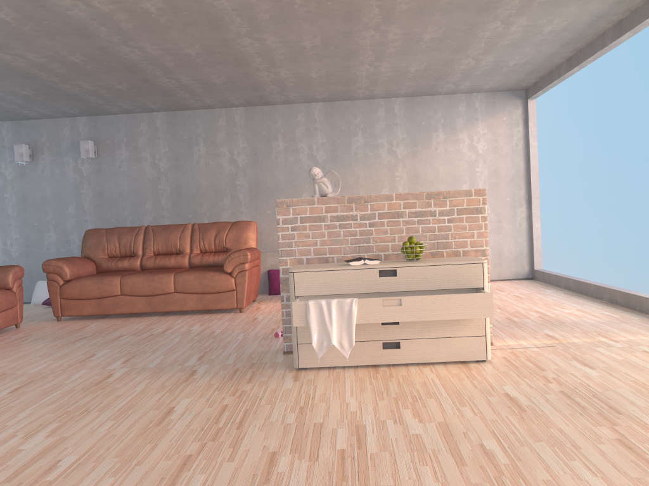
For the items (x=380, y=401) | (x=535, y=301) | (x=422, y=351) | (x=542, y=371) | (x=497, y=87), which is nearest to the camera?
(x=380, y=401)

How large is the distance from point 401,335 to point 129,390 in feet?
5.20

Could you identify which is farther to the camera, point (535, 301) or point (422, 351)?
point (535, 301)

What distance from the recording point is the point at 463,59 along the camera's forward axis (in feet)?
18.7

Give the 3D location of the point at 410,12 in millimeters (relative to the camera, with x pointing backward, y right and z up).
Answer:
(-4345, 664, 1781)

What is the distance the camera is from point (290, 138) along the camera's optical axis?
7422 millimetres

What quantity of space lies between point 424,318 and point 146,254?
4.24 meters

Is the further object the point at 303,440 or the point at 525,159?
the point at 525,159

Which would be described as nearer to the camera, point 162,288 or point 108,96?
point 162,288

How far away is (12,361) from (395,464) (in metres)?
3.22

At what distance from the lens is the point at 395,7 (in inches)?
166

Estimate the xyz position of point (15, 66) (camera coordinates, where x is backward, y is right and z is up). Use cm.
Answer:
(-516, -284, 163)

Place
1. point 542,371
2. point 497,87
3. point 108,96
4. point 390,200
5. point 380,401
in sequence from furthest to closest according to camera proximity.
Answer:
point 497,87 → point 108,96 → point 390,200 → point 542,371 → point 380,401

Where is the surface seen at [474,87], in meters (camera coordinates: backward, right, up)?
(-7.00, 1.87, 1.94)

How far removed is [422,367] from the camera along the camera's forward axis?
10.9ft

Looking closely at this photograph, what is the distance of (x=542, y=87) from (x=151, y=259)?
5.00 meters

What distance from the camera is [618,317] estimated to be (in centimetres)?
452

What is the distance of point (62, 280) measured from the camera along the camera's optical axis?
584cm

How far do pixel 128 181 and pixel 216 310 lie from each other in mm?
2575

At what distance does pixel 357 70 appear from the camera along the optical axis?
5920mm

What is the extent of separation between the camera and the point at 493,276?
739 cm

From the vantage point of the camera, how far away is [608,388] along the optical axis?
2.75 meters

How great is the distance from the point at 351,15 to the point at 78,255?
5173mm
